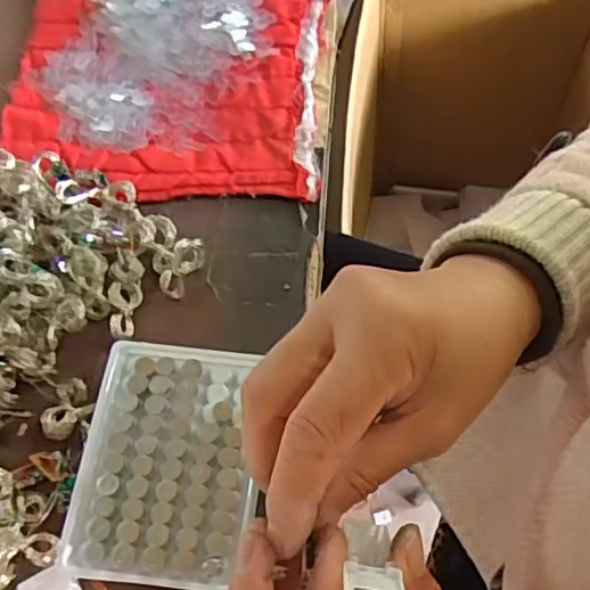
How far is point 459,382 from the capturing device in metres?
0.22

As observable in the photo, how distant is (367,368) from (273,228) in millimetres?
250

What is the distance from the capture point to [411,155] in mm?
1143

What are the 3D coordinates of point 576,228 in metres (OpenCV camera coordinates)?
(0.123, -0.028, 0.272)

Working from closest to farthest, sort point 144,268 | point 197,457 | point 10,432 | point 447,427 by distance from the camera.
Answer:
point 447,427 < point 197,457 < point 10,432 < point 144,268

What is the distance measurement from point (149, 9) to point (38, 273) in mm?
236

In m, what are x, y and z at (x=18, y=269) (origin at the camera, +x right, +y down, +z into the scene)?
(-0.157, -0.011, 0.395)

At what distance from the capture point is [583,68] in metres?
0.96

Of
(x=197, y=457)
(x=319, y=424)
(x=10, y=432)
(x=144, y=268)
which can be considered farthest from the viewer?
(x=144, y=268)

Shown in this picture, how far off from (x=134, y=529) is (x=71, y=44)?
1.196 ft

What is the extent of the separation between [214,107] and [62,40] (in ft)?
0.43

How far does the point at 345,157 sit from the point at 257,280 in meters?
0.76

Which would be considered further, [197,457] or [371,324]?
[197,457]

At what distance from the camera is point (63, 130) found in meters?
0.48

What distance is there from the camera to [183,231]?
17.54 inches

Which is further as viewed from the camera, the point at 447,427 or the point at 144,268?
the point at 144,268

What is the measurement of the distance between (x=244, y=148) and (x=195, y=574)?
0.924ft

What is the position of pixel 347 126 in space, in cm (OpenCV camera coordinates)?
(9.5, -26.9, 110.2)

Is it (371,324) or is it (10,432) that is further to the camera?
(10,432)

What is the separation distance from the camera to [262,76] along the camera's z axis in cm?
49.3

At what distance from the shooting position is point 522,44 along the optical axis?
944 mm

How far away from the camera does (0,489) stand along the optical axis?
1.149 ft

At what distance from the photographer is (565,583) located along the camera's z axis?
0.23 meters
